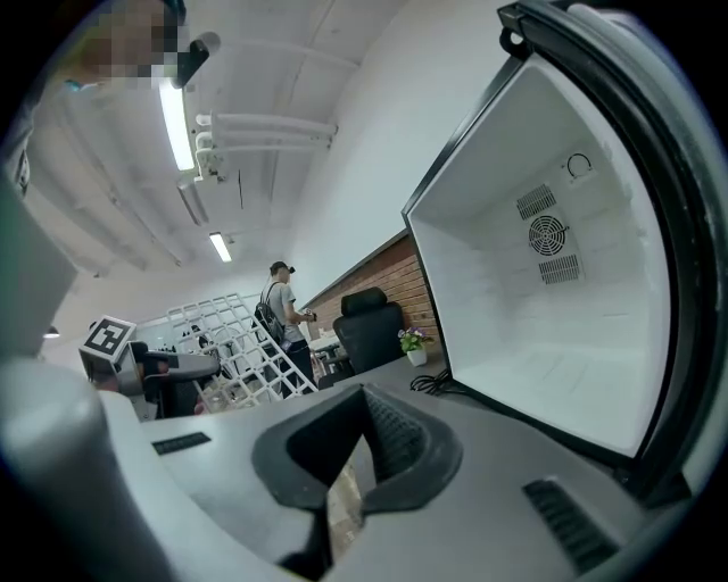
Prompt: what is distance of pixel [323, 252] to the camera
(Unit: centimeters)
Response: Around 211.1 centimeters

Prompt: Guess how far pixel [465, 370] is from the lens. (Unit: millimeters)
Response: Around 355 millimeters

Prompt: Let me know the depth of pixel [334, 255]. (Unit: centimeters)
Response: Around 185.8 centimeters

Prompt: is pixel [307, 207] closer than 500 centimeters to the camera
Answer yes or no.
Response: Yes

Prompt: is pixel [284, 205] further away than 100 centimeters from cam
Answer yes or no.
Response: Yes

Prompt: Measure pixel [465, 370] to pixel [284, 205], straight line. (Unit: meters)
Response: Around 3.272 meters

